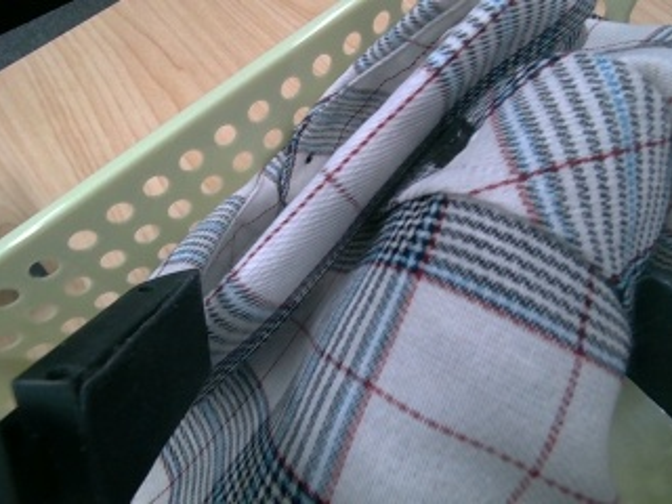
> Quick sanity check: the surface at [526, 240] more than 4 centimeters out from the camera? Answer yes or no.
yes
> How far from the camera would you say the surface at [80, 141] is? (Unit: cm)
Roughly 27.7 centimeters.
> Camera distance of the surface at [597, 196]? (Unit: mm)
About 66 millimeters.
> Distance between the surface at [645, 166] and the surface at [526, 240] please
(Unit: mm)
That's roughly 31 millimeters.
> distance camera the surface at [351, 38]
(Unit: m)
About 0.172 meters.
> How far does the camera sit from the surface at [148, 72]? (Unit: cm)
It's about 29.0 centimeters away.
